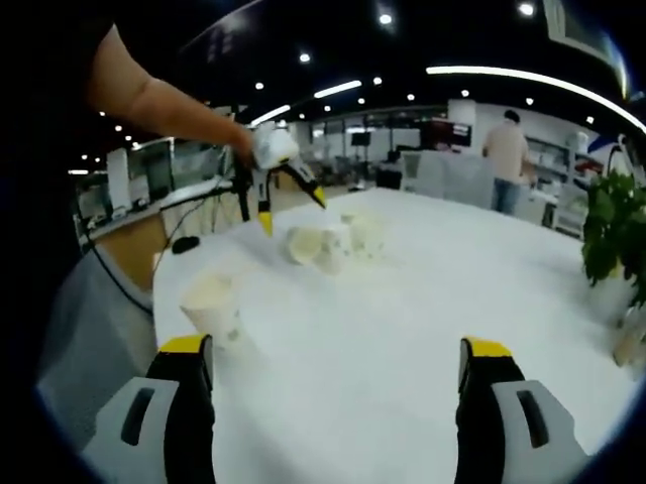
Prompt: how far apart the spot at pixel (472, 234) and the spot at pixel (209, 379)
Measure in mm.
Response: They're about 696mm apart.

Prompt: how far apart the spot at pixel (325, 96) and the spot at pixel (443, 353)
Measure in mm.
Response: They're about 6252mm apart.

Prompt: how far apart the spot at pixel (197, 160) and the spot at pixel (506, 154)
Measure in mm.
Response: They're about 6748mm apart.

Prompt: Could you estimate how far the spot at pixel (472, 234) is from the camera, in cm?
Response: Approximately 55.9cm.

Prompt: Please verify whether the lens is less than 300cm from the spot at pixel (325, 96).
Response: no

